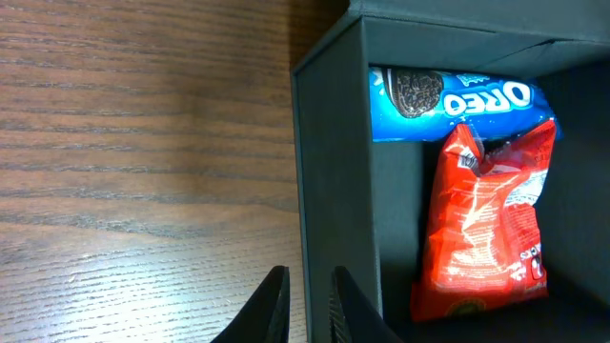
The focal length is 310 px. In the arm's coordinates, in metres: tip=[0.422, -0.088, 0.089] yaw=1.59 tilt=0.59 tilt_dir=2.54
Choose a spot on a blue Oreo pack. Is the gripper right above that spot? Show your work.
Blue Oreo pack: at (424, 100)
Where the gripper would land: (304, 281)
Offset right in the picture ≈ 0.091 m
Offset up in the picture ≈ 0.076 m
Picture right, in the arm's axes = (cos(yaw), sin(yaw)) = (cos(1.59), sin(1.59)) = (-0.019, 1.000)
Picture up, in the arm's axes = (-sin(yaw), cos(yaw)) = (-1.000, -0.019)
Move = offset right × picture right + offset up × picture up = 0.091 × (-0.019, 1.000) + 0.076 × (-1.000, -0.019) = (-0.078, 0.090) m
Goal = tip + move = (0.422, -0.088) + (-0.078, 0.090) = (0.344, 0.002) m
Distance to move = √((-0.078)² + 0.090²) = 0.119 m
Lined up (within 0.02 m)? 0.119 ≥ 0.02, so no
